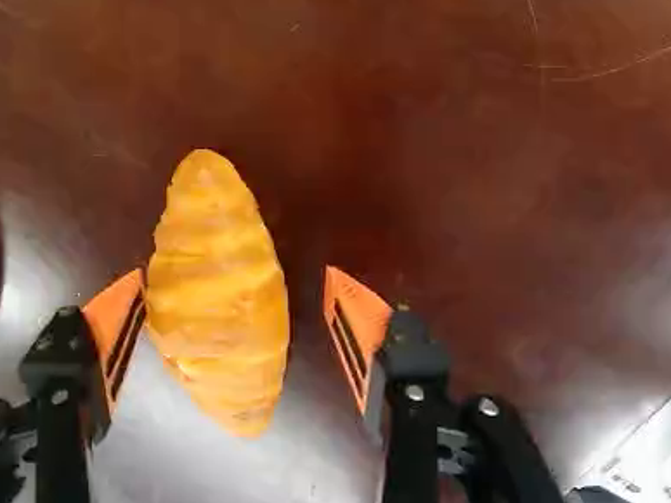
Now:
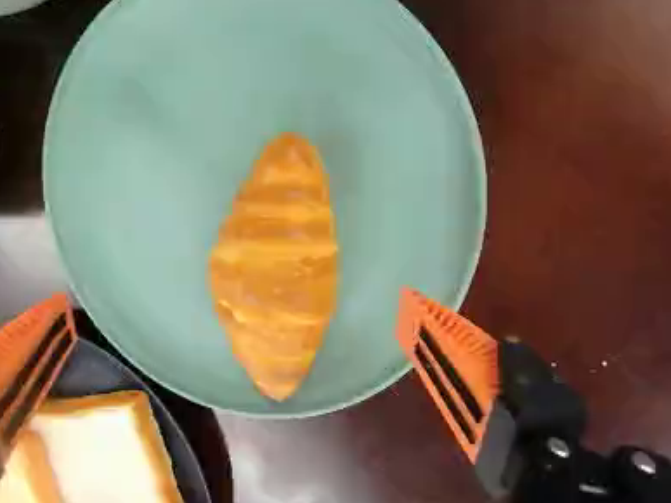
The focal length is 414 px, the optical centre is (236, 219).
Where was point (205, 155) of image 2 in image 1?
out of view
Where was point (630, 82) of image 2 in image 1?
out of view
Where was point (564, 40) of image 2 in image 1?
out of view
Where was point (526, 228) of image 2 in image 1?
out of view
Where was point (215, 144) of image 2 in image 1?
out of view
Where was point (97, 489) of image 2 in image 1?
out of view
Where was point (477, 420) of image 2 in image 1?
on the gripper
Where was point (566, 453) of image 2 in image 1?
on the gripper
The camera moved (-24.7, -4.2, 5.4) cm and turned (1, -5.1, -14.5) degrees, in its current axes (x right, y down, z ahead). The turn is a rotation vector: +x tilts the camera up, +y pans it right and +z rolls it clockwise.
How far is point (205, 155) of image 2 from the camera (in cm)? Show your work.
Match in image 1: out of view, so can't triangulate
Depth ≈ 23.4 cm
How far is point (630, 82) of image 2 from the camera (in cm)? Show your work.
Match in image 1: out of view, so can't triangulate
Depth ≈ 16.5 cm
